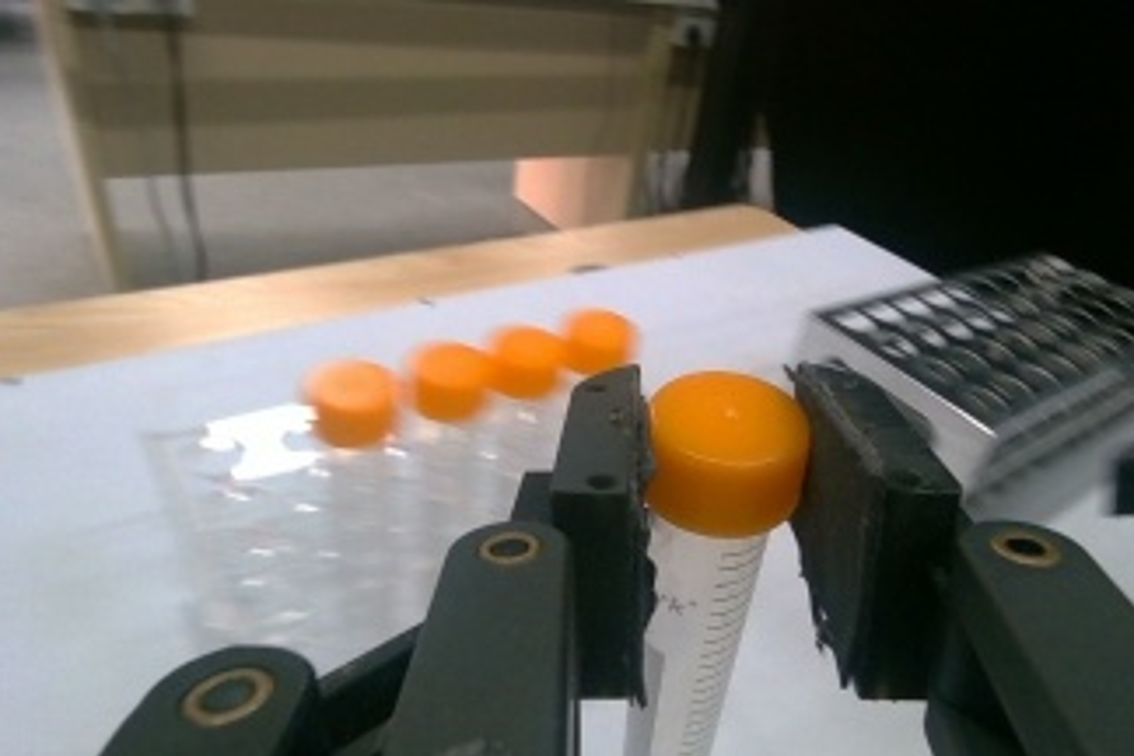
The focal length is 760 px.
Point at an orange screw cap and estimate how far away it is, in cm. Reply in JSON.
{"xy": [453, 365], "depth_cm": 18.6}
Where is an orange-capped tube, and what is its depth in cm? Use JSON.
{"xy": [596, 330], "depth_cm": 21.2}
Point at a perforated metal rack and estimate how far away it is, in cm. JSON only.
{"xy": [1020, 351], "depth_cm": 36.0}
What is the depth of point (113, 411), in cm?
32.8
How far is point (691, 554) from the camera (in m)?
0.10
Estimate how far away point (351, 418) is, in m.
0.17
